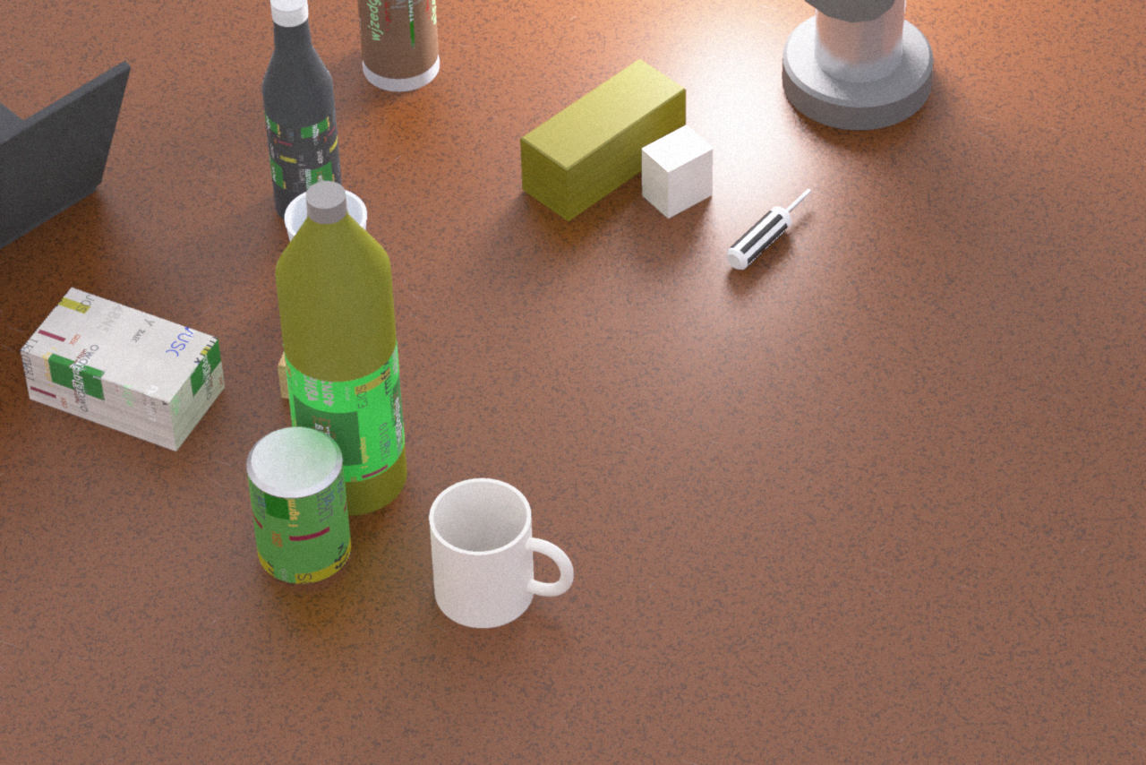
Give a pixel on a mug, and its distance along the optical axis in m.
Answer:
[488,554], 2.633 m

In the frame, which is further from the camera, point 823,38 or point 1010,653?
point 823,38

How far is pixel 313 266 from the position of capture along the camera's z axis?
102.42 inches

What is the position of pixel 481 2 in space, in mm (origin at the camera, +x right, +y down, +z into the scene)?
(-85, -352, 3213)

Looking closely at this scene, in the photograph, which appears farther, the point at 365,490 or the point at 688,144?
the point at 688,144

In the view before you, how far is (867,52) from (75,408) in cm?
76.2

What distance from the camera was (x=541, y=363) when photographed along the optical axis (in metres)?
2.89

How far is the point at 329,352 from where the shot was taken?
8.672 ft

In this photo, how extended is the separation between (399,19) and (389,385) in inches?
19.23

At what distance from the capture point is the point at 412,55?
3.10 metres

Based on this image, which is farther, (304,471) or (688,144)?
(688,144)

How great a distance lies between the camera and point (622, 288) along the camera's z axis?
2950 millimetres

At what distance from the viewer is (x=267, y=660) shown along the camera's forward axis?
2.68 meters

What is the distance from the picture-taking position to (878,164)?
3051 mm

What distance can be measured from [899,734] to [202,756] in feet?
1.72

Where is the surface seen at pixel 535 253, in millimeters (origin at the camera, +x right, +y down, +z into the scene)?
(-32, -110, 2982)

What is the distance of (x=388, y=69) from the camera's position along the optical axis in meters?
3.11

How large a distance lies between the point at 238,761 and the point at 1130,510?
0.74 m
